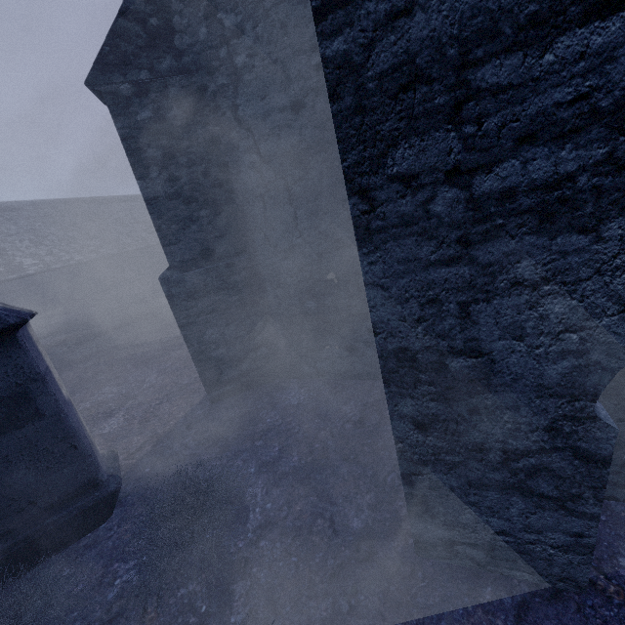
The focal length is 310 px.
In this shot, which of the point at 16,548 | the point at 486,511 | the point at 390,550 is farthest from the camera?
the point at 16,548

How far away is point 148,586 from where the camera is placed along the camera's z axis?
101 inches

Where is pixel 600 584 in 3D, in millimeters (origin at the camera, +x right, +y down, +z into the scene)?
(1905, 1802, 2070)

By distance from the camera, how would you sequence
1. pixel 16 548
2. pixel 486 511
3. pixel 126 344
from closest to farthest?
pixel 486 511 → pixel 16 548 → pixel 126 344

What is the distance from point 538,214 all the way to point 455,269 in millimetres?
402

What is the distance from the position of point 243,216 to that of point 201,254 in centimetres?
86

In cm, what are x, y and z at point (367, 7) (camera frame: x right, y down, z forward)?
(23, -129, 132)

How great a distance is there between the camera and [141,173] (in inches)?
169

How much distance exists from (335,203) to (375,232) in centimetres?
269

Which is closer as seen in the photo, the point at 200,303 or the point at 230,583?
the point at 230,583

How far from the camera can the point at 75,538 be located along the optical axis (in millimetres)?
3309

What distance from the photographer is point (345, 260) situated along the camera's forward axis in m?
4.39

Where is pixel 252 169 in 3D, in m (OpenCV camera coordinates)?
(-0.84, -2.01, 4.39)

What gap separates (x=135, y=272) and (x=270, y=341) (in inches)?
1193

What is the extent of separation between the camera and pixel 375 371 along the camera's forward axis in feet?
16.0

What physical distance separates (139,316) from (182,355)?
7316 mm

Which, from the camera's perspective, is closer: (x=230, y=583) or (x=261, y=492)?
(x=230, y=583)

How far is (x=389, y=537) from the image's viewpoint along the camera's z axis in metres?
2.65

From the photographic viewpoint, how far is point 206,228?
4.69 m

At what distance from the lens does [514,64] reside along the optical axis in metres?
1.23

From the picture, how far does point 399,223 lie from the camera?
160 cm

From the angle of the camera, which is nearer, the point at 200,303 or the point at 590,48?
the point at 590,48

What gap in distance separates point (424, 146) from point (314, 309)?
3.53 metres
